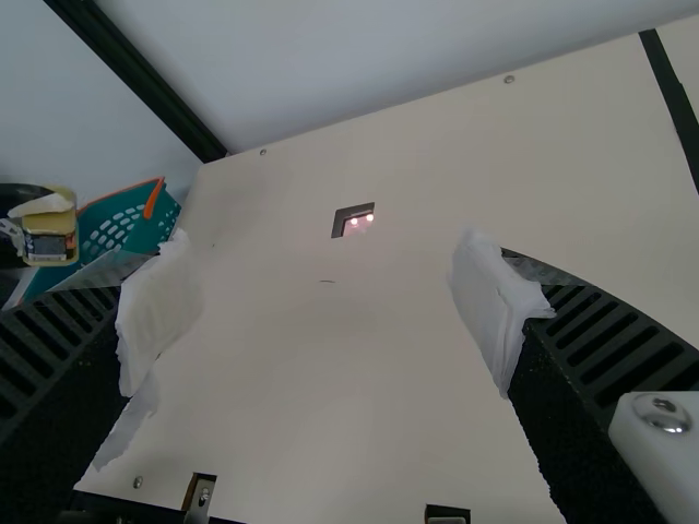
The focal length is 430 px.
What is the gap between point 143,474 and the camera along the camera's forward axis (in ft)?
1.74

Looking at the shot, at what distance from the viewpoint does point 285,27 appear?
650mm

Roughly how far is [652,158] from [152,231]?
745mm

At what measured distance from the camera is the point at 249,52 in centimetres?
69.5

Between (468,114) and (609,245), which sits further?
(468,114)

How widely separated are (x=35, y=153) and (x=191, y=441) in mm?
848

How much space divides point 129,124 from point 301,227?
49.9 centimetres

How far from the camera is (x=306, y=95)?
2.450 feet

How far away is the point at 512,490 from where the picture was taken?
0.35 metres

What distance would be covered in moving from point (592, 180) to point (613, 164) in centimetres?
2.8

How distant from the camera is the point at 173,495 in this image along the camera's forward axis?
0.49m

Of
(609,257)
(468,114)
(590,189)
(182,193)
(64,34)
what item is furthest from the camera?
(182,193)

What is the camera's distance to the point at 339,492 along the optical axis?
16.39 inches

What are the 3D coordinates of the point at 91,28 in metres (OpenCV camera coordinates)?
(-0.405, -0.364, 0.663)

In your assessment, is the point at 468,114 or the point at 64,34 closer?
the point at 468,114

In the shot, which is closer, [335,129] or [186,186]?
[335,129]

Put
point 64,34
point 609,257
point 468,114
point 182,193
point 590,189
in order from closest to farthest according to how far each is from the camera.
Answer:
point 609,257 < point 590,189 < point 468,114 < point 64,34 < point 182,193

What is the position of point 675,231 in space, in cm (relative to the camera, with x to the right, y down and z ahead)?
(30.8, -2.8, 40.1)

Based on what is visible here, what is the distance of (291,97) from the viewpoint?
0.76m

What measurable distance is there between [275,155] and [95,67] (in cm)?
36.0

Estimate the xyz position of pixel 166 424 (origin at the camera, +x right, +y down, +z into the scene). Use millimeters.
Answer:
(-241, 213, 558)

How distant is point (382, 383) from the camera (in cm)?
45.5

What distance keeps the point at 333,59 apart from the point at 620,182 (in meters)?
0.46
